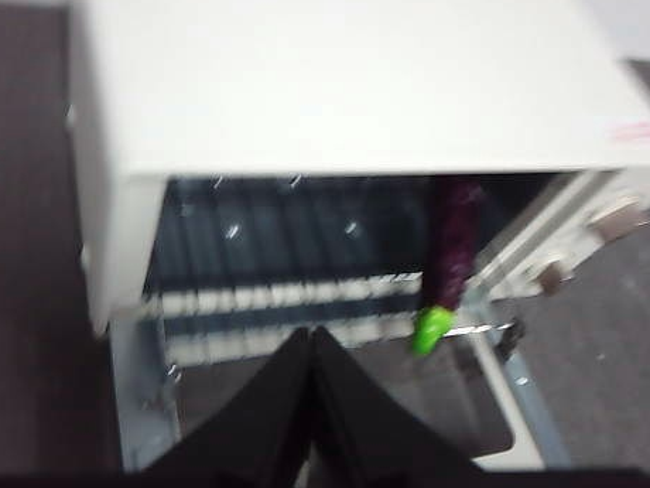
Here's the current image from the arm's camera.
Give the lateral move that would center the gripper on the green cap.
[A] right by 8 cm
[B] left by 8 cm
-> A
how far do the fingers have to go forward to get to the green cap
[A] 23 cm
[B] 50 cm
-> A
